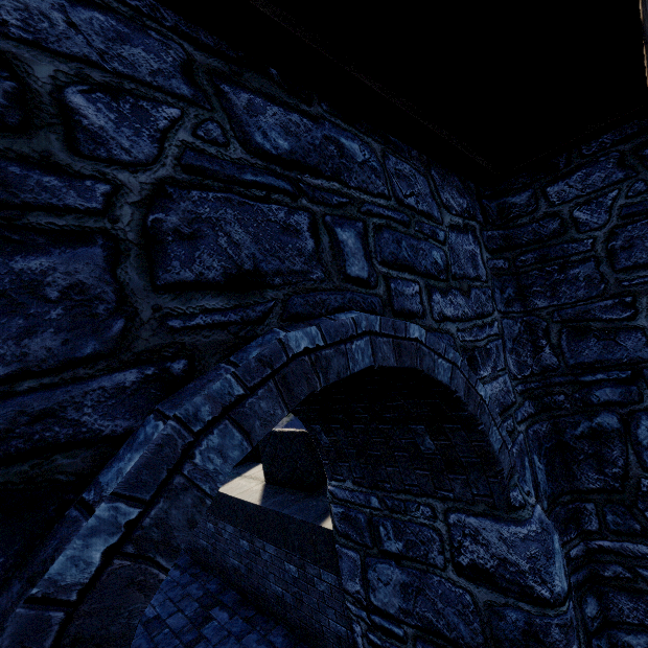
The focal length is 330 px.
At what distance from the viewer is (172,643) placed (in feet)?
16.7

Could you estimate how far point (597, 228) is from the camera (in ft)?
10.9

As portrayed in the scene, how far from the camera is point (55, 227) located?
40.7 inches

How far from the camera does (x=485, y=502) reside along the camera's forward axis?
8.92 feet

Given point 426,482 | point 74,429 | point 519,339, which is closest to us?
point 74,429

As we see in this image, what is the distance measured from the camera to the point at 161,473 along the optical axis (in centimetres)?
101

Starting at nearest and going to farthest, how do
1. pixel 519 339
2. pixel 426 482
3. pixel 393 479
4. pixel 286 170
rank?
pixel 286 170
pixel 426 482
pixel 393 479
pixel 519 339

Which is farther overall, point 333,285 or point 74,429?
point 333,285

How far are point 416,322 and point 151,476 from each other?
6.01 ft

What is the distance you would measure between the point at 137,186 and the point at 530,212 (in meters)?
4.00

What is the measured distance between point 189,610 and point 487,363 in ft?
21.2

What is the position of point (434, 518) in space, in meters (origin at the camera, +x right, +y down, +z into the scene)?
(1.01, 1.78, 3.07)

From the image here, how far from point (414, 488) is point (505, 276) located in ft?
8.07

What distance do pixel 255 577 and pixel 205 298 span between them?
19.8ft

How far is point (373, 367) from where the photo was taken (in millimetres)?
1808

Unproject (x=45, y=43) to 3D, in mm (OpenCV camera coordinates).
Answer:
(-927, -935, 1113)

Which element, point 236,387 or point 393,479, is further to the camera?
point 393,479

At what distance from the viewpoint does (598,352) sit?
3.40 m

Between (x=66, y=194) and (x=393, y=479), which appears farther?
(x=393, y=479)

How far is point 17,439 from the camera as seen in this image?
2.91 feet

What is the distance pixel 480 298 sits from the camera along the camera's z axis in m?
3.22

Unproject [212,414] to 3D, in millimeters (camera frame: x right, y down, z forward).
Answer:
(-378, 306, 1145)

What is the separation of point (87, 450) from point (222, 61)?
1.77 metres
